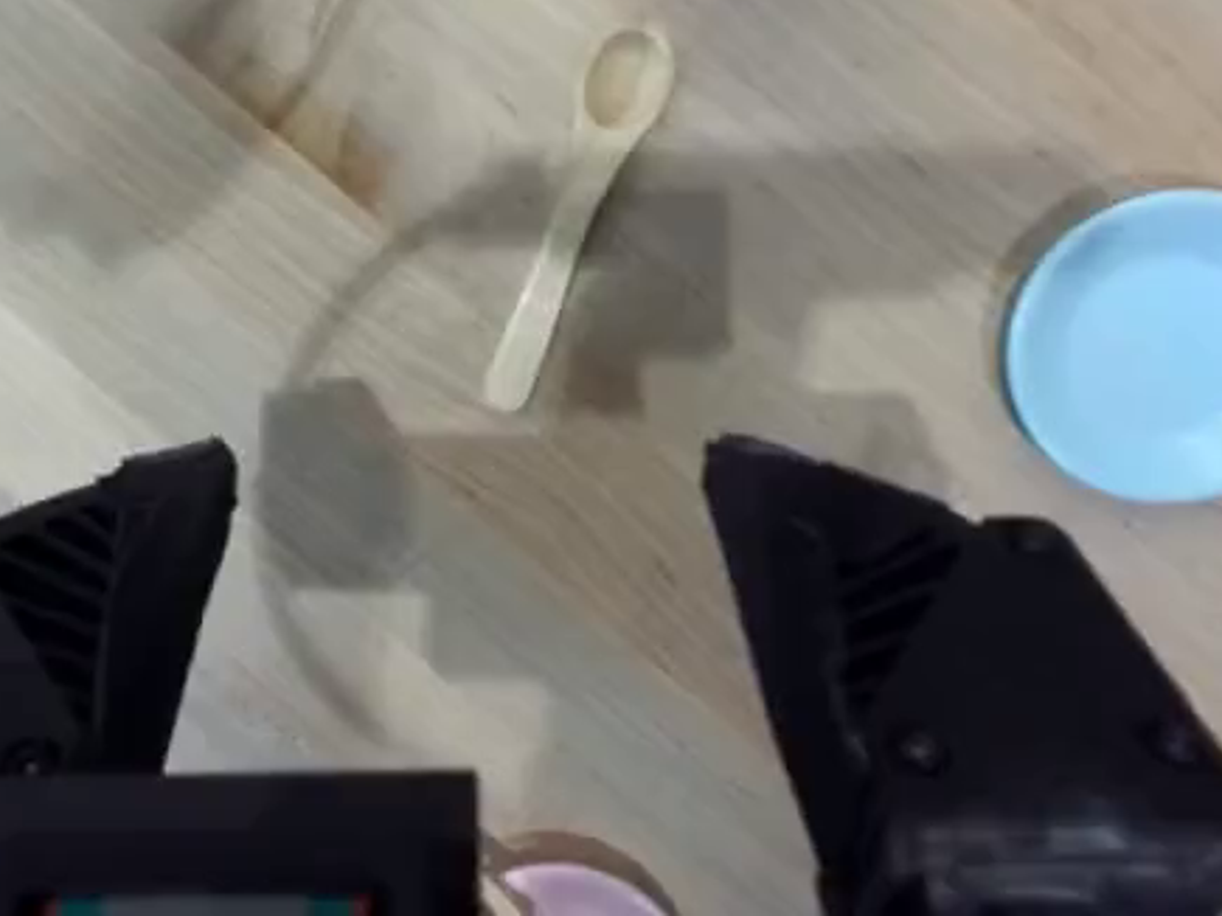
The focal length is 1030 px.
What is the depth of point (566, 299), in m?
0.284
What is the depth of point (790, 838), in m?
0.299
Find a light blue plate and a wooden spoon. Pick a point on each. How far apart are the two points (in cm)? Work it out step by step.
Light blue plate: pixel (1178, 341), depth ≈ 26.3 cm
Wooden spoon: pixel (568, 209), depth ≈ 28.0 cm
Gap in the image plane ≈ 15.9 cm
Depth gap = 28.0 − 26.3 = 1.7 cm
Straight-line distance = √(gap in the image plane² + depth gap²) = √(15.9² + 1.7²) = 16.0 cm
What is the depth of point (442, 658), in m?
0.305
